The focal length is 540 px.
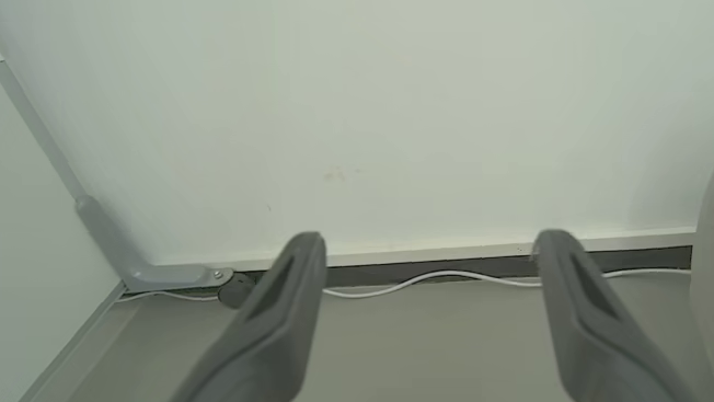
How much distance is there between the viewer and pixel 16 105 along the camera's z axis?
763 mm

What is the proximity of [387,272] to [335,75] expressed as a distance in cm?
30.4

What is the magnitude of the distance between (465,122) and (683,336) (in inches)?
14.06

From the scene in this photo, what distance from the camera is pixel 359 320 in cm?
77.0

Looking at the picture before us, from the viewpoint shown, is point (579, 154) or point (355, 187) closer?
point (579, 154)

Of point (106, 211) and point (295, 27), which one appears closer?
point (295, 27)

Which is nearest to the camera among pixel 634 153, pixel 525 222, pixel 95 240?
pixel 634 153

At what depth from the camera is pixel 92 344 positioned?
2.764 feet

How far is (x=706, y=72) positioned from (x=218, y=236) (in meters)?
0.692

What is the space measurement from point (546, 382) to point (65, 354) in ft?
2.128

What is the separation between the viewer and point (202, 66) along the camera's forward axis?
69.8cm

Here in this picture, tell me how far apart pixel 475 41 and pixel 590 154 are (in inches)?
7.88

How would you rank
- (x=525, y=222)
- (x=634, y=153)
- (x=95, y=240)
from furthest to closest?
(x=95, y=240) > (x=525, y=222) > (x=634, y=153)

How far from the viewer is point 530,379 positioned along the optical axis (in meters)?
0.607

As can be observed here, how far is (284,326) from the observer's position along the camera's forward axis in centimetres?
9.2

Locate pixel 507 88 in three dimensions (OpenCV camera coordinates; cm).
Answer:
(17.6, -13.1, 61.9)

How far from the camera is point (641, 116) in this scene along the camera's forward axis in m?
0.597

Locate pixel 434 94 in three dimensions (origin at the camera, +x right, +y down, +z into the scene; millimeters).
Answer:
(94, -127, 646)

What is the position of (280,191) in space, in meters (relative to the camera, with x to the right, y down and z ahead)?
(-0.105, -0.014, 0.782)

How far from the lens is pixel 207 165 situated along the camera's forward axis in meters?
0.784

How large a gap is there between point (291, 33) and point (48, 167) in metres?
0.413

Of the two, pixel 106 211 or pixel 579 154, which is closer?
pixel 579 154

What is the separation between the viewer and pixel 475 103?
63.8 cm
